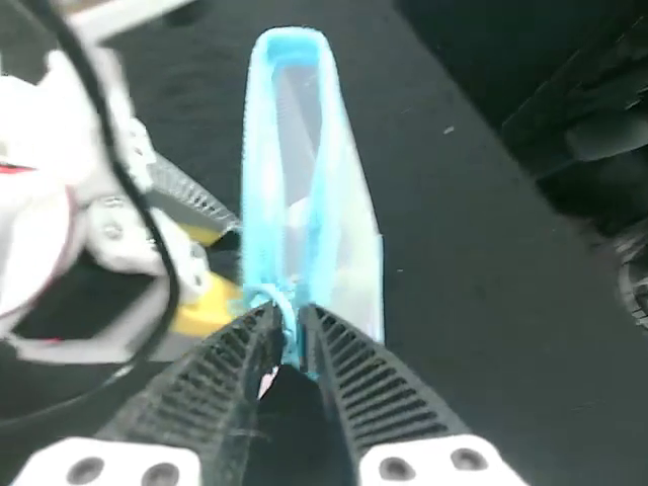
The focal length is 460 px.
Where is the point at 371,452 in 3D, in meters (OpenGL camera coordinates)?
(0.009, -0.035, -0.076)

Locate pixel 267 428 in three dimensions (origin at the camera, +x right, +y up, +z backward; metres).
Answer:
(-0.031, -0.117, -0.285)

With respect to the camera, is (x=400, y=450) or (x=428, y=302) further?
(x=428, y=302)

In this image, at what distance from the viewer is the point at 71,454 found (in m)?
0.074

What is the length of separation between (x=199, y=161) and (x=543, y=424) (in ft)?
1.069

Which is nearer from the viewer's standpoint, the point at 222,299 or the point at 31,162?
the point at 31,162

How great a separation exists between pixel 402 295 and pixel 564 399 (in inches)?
6.10

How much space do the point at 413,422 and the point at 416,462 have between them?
12mm

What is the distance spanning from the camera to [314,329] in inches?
4.71

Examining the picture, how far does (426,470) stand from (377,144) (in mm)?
356

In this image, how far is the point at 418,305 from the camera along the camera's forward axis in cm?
35.6

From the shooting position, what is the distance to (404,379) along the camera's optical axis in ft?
0.324

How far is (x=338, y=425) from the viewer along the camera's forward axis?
90 millimetres

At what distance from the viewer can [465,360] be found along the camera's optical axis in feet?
1.149

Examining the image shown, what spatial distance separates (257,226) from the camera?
0.470ft

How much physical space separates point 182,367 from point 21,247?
0.129 feet

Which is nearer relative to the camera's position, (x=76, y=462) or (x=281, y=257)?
(x=76, y=462)

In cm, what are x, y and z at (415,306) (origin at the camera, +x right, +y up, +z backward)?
(7.6, -5.1, -35.4)

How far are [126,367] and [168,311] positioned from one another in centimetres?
2.0

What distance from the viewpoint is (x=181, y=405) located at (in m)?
0.089

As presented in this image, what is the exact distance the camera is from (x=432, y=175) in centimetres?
41.3

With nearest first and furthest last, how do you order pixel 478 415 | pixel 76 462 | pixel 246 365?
1. pixel 76 462
2. pixel 246 365
3. pixel 478 415

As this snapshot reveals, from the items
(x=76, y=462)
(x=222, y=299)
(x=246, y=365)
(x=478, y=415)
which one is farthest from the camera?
(x=478, y=415)
